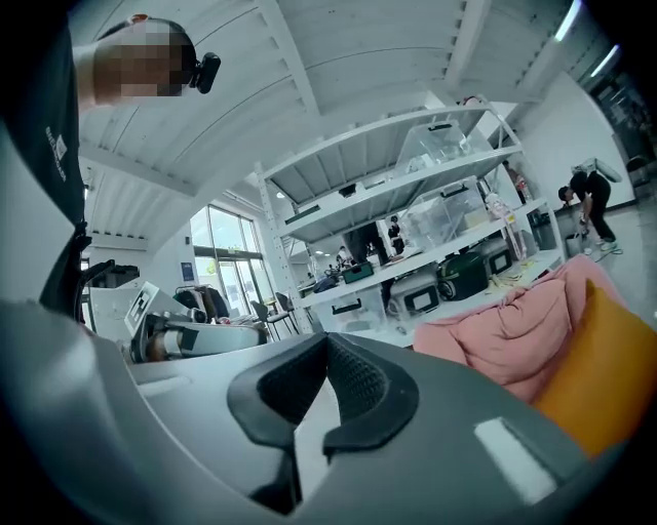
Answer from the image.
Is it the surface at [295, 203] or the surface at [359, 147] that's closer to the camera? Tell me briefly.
The surface at [359, 147], I think.

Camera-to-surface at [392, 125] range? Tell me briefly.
0.79 m or so.

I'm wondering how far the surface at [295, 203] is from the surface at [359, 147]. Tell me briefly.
Straight line: 0.79 m.

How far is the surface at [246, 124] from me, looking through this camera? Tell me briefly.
About 1.29 m.

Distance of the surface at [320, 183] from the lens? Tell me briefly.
1.29 m or so.

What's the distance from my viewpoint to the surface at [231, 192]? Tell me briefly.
4.79 m or so.

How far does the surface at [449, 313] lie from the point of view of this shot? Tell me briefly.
Roughly 0.75 m.

